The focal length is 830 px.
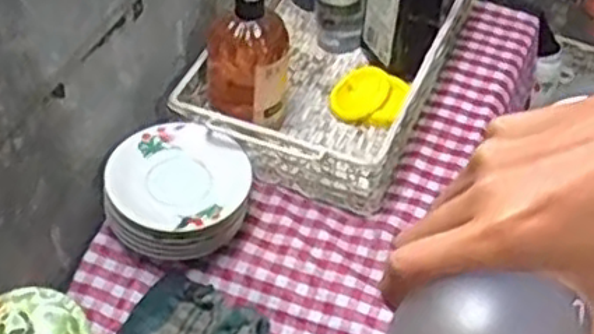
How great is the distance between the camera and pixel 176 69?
99.4 cm

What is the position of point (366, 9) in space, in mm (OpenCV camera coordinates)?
(90, -204, 1083)

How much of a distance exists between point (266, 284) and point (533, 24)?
57.7 centimetres

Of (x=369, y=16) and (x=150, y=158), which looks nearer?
(x=150, y=158)

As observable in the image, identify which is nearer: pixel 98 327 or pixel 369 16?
pixel 98 327

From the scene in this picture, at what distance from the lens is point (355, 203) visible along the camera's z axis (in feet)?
3.055

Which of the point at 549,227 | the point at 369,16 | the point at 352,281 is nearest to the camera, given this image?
the point at 549,227

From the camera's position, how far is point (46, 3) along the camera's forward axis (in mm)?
717

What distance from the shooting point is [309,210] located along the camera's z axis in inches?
36.89

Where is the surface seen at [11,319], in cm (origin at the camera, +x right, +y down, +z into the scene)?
(-21.1, 11.3, 61.1)

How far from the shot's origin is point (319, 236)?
916mm

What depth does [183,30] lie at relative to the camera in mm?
980

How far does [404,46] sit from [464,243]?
75.3cm

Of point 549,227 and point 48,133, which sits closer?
point 549,227

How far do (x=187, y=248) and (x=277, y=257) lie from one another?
99 mm

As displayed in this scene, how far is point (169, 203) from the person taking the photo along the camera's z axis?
85.5 cm

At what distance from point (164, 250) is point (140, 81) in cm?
19.2

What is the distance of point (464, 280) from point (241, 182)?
0.559 metres

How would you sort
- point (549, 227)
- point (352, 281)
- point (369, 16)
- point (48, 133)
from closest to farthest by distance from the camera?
point (549, 227)
point (48, 133)
point (352, 281)
point (369, 16)

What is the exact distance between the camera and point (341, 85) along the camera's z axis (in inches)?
41.07

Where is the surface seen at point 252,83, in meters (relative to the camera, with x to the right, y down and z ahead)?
(-0.052, -0.096, 0.958)

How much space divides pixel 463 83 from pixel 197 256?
44.2 centimetres

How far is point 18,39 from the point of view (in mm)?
696
